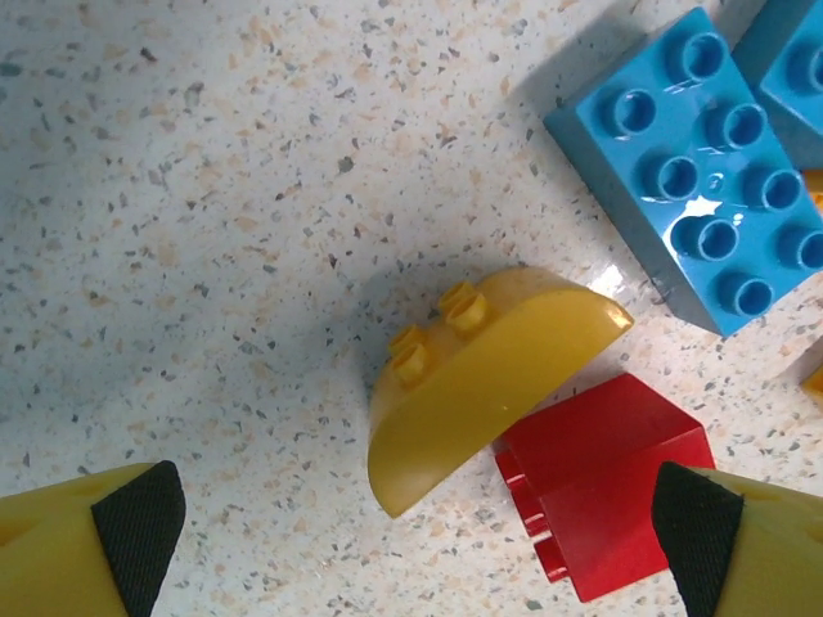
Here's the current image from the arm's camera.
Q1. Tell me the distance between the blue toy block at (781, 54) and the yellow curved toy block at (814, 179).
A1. Approx. 0.036 meters.

